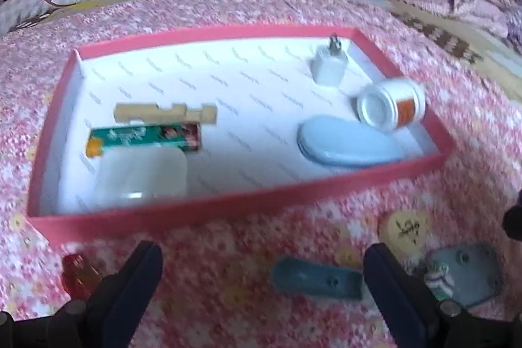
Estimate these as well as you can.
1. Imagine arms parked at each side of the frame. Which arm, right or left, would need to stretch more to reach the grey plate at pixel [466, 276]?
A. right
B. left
B
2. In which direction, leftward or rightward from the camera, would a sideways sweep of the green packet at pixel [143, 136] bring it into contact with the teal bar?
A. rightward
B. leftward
A
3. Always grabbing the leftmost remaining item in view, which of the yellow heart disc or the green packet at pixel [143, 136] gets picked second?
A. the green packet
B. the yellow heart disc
B
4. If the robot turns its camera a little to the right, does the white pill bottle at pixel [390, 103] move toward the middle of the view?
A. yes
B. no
A
